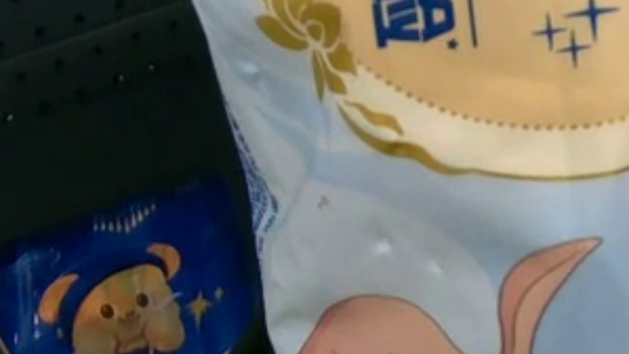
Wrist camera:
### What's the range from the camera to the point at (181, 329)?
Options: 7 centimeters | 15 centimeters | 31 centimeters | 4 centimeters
31 centimeters

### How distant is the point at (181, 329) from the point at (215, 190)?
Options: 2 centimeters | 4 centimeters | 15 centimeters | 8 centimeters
8 centimeters

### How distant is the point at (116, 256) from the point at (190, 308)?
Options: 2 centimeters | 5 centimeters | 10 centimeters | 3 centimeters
5 centimeters

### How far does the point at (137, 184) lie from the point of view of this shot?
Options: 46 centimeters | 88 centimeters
46 centimeters

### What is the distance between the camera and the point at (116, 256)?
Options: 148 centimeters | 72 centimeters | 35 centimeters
35 centimeters

